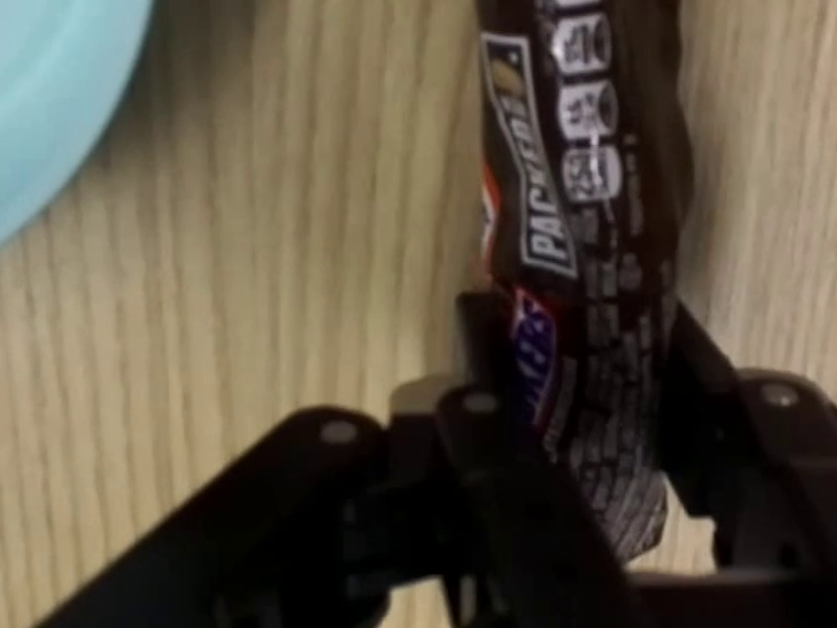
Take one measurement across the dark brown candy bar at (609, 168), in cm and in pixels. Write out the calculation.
Physical size ≈ 2.9 cm
Edges: (483, 167), (689, 169)
Apparent size = √((689 − 483)² + (169 − 167)²) = 206 px
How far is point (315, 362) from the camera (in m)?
0.18
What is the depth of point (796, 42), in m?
0.16
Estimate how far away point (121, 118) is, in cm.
16.6
